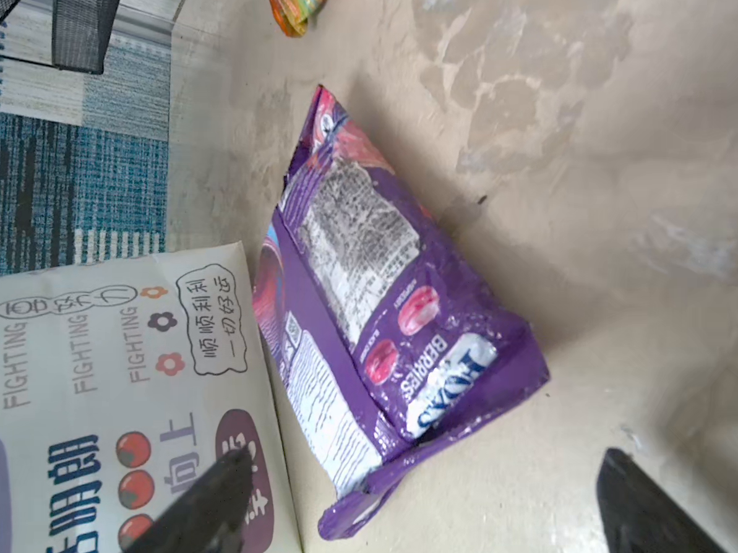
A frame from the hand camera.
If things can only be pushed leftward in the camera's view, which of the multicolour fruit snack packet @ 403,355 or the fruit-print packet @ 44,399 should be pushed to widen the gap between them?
the fruit-print packet
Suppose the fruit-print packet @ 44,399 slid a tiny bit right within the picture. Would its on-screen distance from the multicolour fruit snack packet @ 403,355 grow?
no
